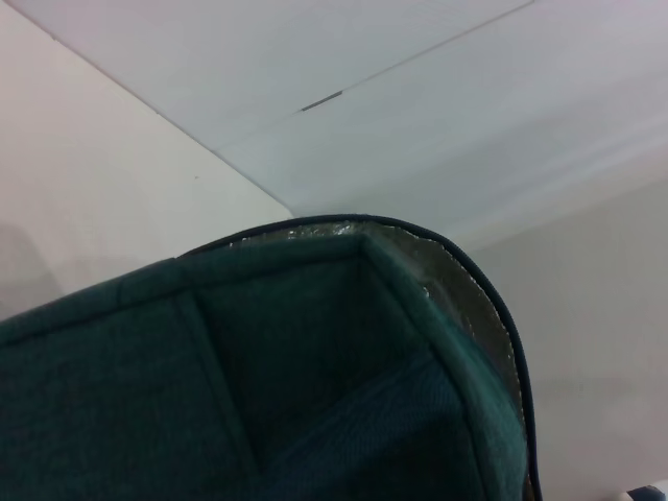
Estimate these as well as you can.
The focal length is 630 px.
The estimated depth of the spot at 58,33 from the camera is 17 in.
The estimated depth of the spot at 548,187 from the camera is 45 in.
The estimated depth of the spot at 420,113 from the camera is 27 in.
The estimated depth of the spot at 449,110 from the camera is 28 in.
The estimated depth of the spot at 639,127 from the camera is 38 in.
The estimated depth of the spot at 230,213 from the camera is 25 in.
